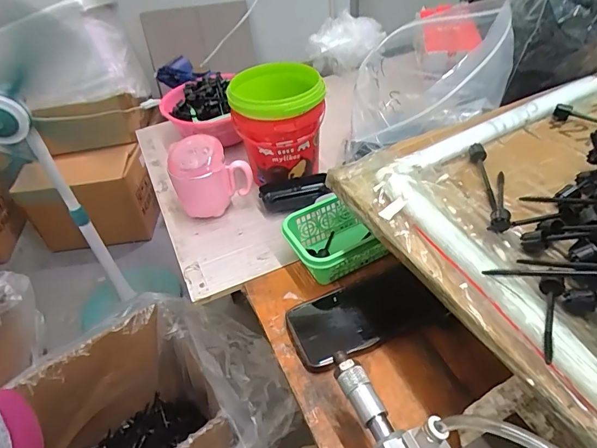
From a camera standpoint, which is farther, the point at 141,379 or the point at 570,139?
the point at 141,379

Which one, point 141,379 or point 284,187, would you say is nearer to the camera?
point 284,187

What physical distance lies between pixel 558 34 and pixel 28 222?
1.769m

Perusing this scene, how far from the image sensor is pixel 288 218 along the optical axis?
0.500m

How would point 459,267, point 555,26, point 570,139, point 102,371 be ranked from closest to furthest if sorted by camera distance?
point 459,267 < point 570,139 < point 555,26 < point 102,371

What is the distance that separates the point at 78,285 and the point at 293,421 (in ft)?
4.124

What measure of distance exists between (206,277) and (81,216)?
82.3 cm

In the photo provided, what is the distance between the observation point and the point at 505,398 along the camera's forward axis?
329 mm

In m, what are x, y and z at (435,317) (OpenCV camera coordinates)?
(0.144, 0.098, 0.436)

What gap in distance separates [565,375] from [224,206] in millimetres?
464

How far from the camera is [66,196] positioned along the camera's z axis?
3.586 ft

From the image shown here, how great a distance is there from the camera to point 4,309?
35.78 inches

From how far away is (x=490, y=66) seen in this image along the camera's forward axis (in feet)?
1.585

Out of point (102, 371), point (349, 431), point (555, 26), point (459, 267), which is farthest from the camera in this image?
point (102, 371)

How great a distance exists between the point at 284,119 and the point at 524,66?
0.320m

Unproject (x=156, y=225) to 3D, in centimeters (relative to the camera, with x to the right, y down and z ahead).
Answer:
(-56.7, 0.8, 165.8)

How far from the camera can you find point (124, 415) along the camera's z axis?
93.7 cm

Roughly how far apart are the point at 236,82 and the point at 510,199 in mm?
403

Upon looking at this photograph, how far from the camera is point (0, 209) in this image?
161.2 cm

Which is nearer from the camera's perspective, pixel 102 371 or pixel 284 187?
pixel 284 187

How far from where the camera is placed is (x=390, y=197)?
381mm

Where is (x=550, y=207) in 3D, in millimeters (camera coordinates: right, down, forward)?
(216, -14, 356)

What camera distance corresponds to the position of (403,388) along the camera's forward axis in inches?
15.70
